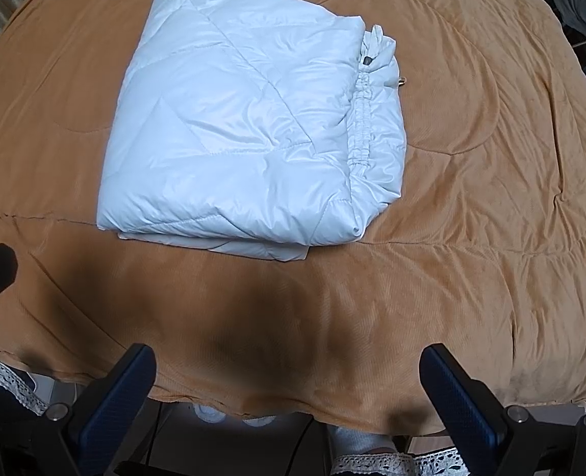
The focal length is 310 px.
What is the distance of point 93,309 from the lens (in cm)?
31.2

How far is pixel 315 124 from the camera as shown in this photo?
0.887ft

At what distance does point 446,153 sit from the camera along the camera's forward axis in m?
0.384

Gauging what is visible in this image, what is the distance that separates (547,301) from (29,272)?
733 mm

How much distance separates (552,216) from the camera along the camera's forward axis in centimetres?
37.9

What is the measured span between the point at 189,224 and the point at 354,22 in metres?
0.280

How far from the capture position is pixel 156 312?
12.50 inches

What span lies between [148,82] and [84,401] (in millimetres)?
315

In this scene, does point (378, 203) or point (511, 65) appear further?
point (511, 65)

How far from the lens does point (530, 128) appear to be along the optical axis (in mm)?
405

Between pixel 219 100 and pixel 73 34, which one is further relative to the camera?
pixel 73 34

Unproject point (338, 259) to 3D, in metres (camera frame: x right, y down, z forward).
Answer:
(0.050, 0.024, 0.343)

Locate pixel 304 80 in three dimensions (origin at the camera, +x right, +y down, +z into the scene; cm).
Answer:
(1.2, -15.1, 27.6)

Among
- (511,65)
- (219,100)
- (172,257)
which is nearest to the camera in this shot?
(219,100)

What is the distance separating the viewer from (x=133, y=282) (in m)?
0.324

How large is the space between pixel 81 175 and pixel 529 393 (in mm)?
721

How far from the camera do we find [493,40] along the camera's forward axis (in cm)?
43.7

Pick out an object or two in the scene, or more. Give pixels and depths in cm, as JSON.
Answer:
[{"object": "bedspread", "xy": [493, 175], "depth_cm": 38.2}]
